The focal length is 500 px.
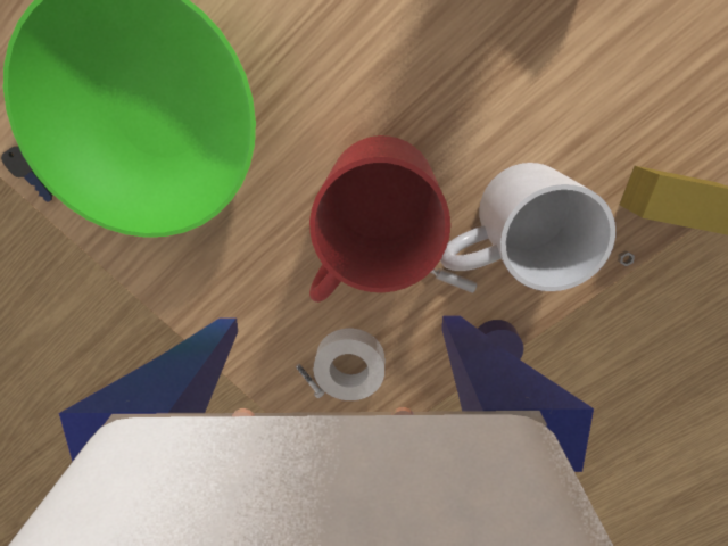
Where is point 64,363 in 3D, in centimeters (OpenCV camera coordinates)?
(-75.2, 22.7, 125.2)

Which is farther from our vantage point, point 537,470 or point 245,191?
point 245,191

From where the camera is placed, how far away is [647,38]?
324 mm

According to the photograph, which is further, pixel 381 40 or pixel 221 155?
pixel 221 155

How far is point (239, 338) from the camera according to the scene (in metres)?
0.420

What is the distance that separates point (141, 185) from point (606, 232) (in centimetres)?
31.7

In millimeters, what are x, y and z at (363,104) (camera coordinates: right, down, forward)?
(0, -117, 347)

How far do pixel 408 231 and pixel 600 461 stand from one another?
1204 mm

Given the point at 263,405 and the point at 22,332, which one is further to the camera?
the point at 22,332

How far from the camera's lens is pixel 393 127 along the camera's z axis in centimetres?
35.2

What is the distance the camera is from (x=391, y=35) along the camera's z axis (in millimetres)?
330

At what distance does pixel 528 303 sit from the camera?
0.397 meters

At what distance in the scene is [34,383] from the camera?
128.0 cm

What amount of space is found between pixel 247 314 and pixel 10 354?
1.162 metres

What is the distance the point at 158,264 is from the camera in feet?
1.308

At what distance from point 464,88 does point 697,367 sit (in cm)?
116.0

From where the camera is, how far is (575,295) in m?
0.393
